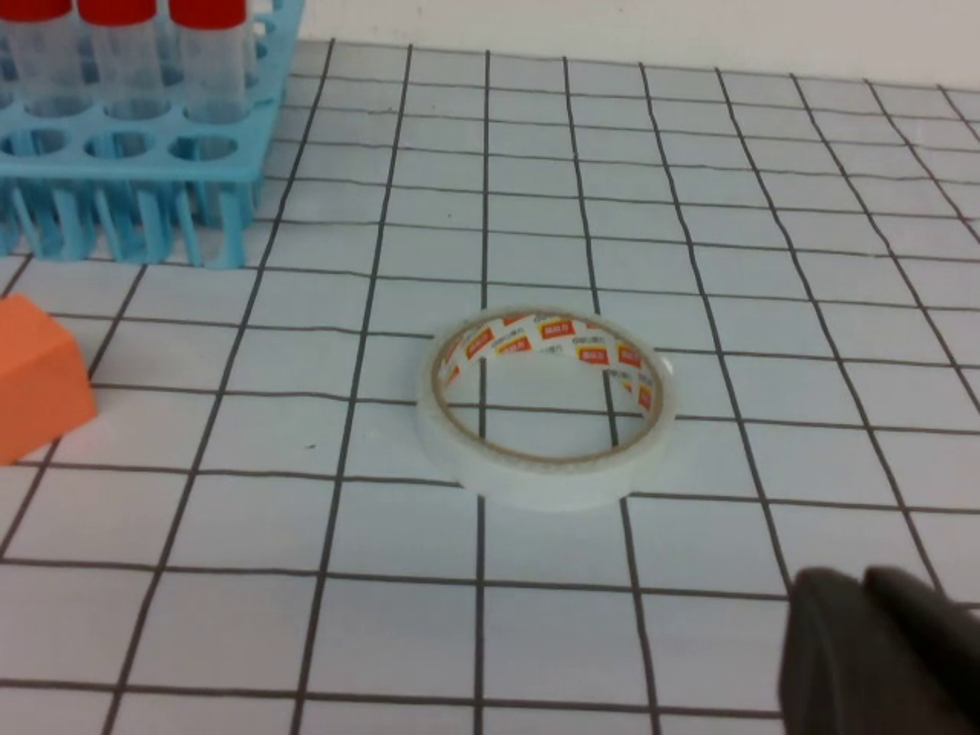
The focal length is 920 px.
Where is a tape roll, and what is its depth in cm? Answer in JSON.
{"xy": [509, 475], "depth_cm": 30.9}
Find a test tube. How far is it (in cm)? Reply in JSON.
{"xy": [124, 29], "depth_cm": 37.5}
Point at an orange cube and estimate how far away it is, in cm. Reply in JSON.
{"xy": [46, 391], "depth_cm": 31.1}
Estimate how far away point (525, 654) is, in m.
0.275
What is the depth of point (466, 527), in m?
0.308
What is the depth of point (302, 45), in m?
0.581
